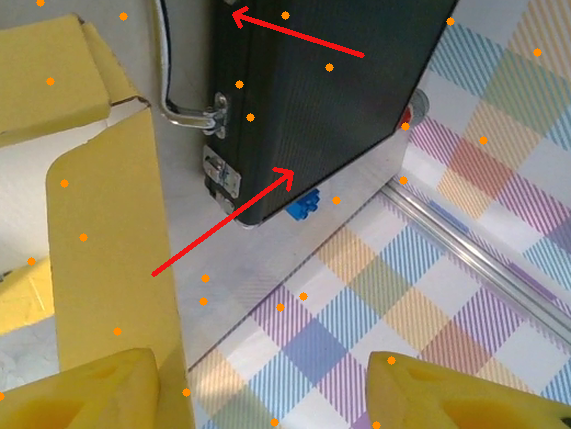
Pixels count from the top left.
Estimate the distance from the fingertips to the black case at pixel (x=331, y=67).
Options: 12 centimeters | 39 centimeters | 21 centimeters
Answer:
21 centimeters
